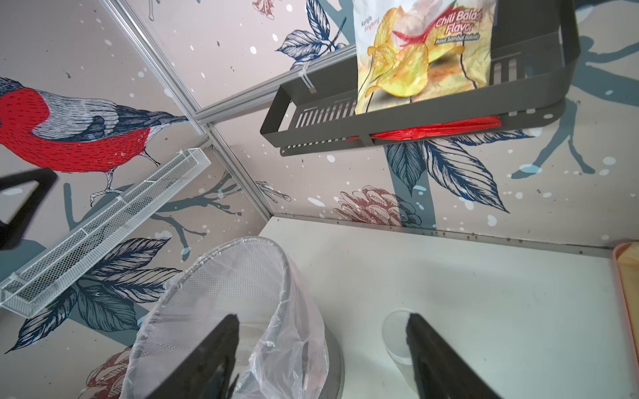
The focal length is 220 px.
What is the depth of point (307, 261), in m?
0.658
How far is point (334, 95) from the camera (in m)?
0.430
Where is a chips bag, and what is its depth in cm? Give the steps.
Position in the image: (422, 42)
Edge pixels: (357, 56), (490, 56)
Size in the image = 490 − 357 = 133 px
Actual size ≈ 16.5 cm
Distance from the camera = focal length × actual size / size in the image = 220 × 16.5 / 133 = 27.3 cm
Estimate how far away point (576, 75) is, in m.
0.298
